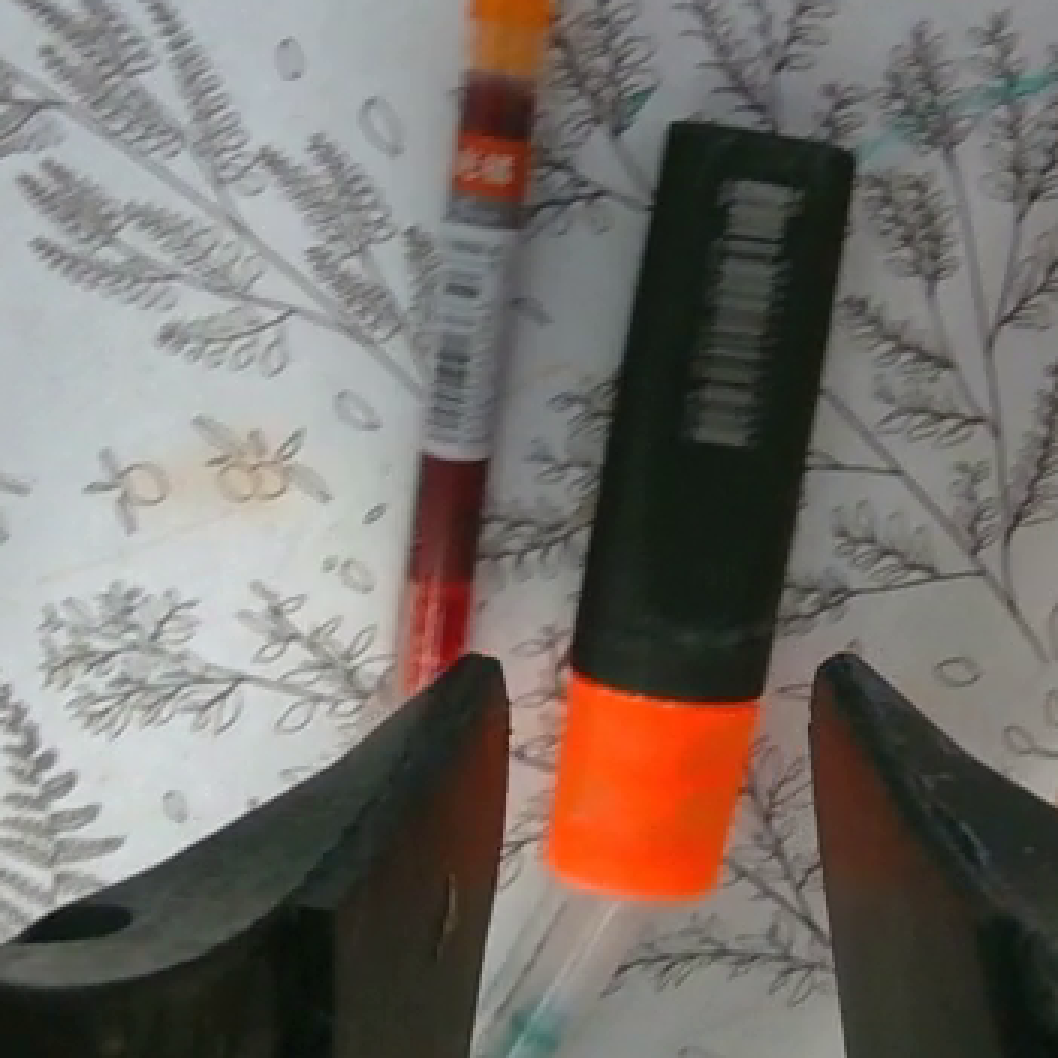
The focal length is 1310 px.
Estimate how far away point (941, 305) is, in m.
0.176
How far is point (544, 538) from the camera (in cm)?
18.2
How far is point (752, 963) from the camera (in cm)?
21.1
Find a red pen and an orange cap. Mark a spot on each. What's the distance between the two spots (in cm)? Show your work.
Red pen: at (513, 4), depth: about 15.1 cm
Orange cap: at (655, 752), depth: about 17.7 cm
Gap across the image: about 9.3 cm
Depth gap = 17.7 - 15.1 = 2.6 cm
Total distance = sqrt(gap across the image^2 + depth gap^2) = sqrt(9.3^2 + 2.6^2) = 9.7 cm
